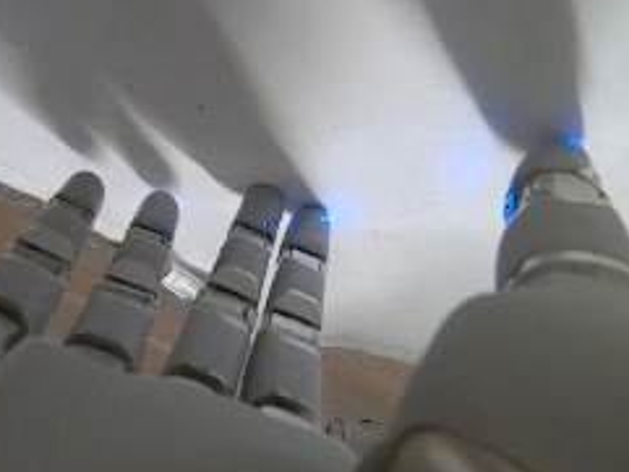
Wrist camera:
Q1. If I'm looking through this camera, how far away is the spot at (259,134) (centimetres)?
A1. Approximately 16.7 cm.

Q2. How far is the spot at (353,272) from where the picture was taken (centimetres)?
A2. 23.0 cm from the camera.

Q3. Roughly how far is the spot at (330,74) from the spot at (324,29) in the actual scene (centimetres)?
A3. They're about 1.3 cm apart.

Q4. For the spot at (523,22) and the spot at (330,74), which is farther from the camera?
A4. The spot at (330,74) is further.

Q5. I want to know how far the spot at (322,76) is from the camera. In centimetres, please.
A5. It's roughly 14.3 cm from the lens.

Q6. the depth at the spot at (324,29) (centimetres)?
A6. The camera is 13.1 cm from the spot at (324,29).

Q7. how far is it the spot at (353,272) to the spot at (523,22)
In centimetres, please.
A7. Close to 12.3 cm.

